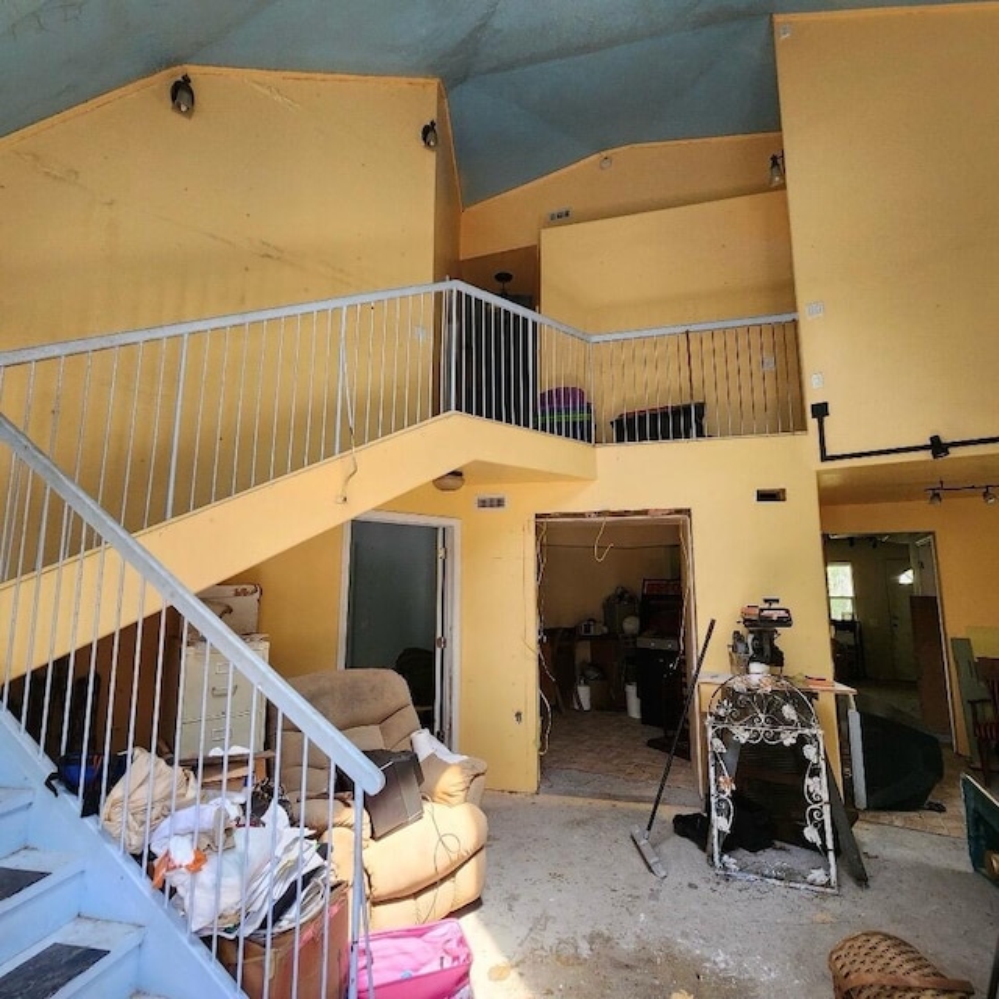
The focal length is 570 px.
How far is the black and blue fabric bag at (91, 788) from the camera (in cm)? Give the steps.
Endpoints: (125, 752), (84, 816)
Real size ≈ 24.4 cm
Size in the image = √((125 − 84)² + (816 − 752)²) = 76 px
Depth = focal length × real size ÷ size in the image = 570 × 24.4 ÷ 76 = 183.0 cm
